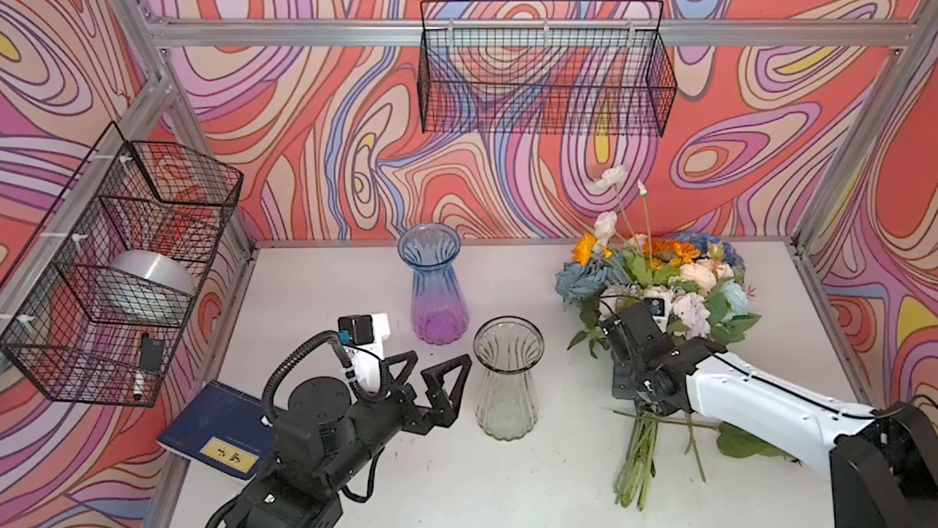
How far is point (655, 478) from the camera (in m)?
0.910
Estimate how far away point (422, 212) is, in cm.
122.9
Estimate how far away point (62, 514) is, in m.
0.746
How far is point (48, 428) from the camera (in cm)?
73.2
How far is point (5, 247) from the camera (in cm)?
66.3
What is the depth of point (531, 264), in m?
1.259
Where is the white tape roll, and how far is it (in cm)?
(152, 287), 71.2 cm
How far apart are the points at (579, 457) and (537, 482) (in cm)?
7.8
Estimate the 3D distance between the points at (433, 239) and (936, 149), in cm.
78.8
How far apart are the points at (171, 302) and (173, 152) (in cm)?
24.7
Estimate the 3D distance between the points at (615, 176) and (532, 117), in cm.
19.3
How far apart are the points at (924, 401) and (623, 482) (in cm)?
50.5
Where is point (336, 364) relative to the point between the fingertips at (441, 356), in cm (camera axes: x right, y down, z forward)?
-9.8, -0.3, -11.4
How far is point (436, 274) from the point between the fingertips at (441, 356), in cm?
23.6
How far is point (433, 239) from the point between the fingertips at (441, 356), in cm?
30.6
